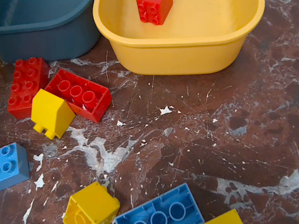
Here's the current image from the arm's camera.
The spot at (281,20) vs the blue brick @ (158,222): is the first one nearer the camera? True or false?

false

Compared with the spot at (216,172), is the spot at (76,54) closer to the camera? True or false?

false

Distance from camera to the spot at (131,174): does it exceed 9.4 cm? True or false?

true

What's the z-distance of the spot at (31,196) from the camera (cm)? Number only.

22.8

